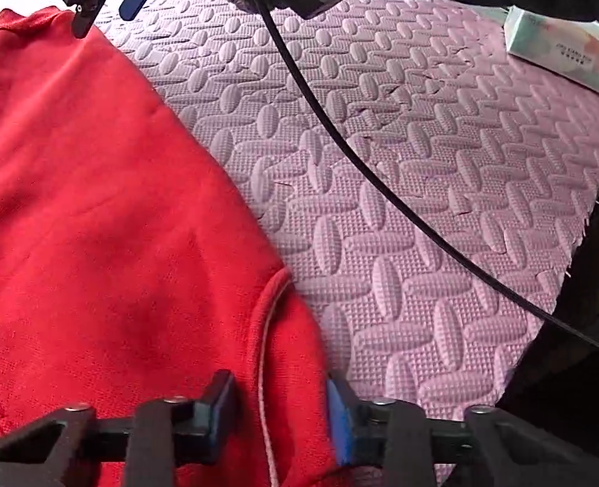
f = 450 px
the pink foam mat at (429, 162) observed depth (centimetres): 26.4
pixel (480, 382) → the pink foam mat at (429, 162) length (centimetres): 13.8
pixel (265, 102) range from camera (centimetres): 29.0
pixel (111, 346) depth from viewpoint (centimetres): 15.6
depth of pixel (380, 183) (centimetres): 24.1
